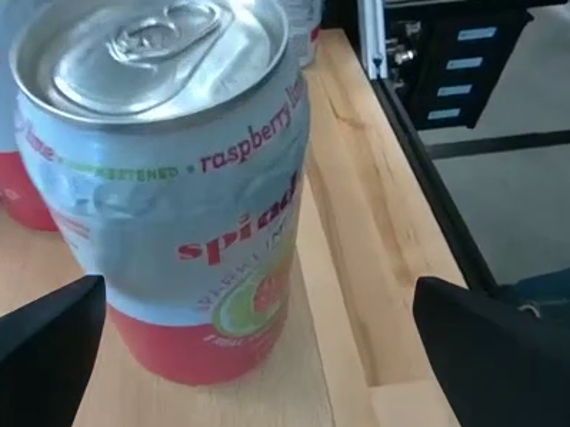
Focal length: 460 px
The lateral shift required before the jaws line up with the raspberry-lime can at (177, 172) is 0.7in to the left.
